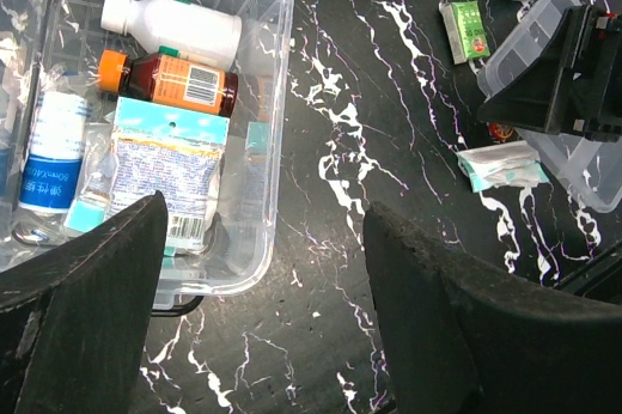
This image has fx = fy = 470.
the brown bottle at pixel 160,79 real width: 1.3 inches
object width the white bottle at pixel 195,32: 1.5 inches
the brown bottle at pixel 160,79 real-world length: 3.9 inches
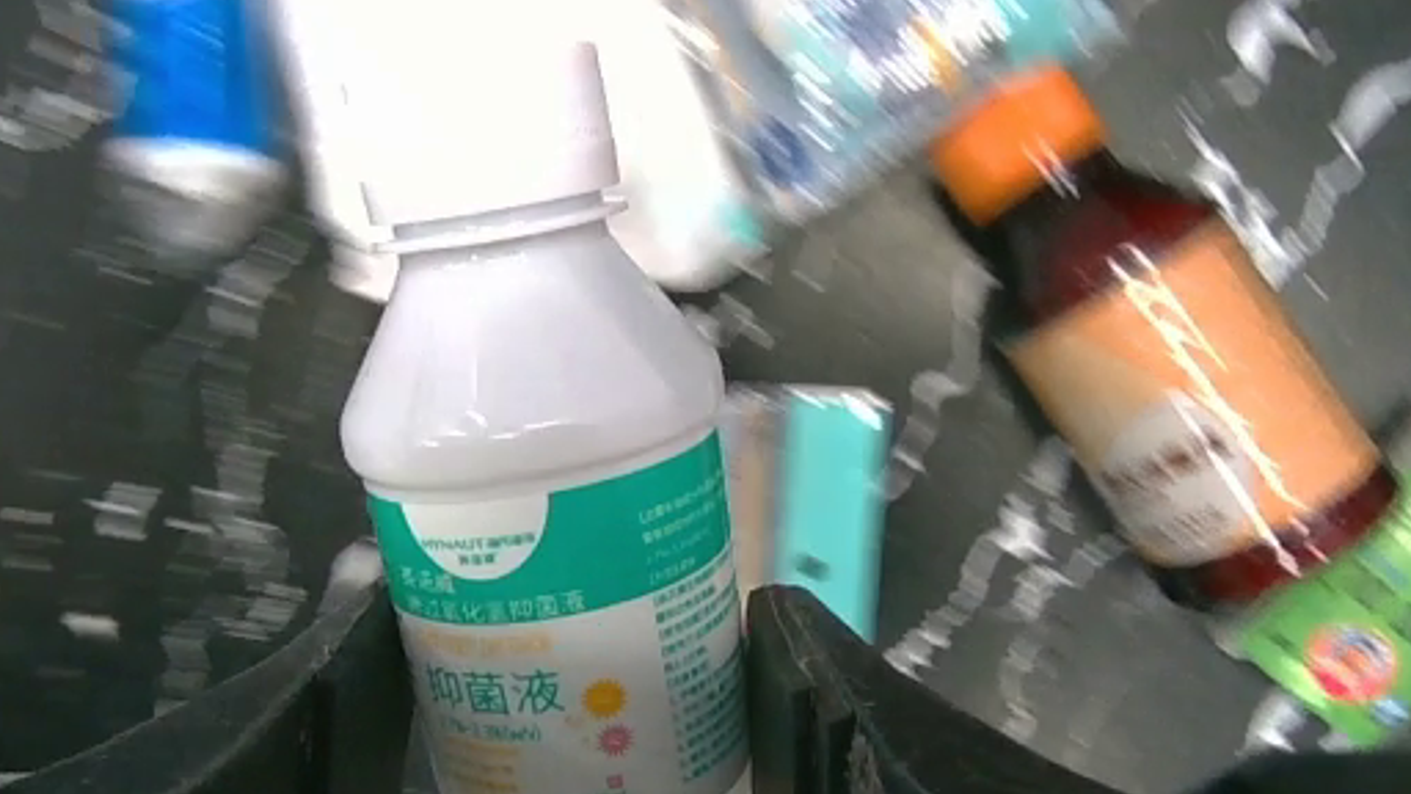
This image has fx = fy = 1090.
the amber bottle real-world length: 3.9 inches
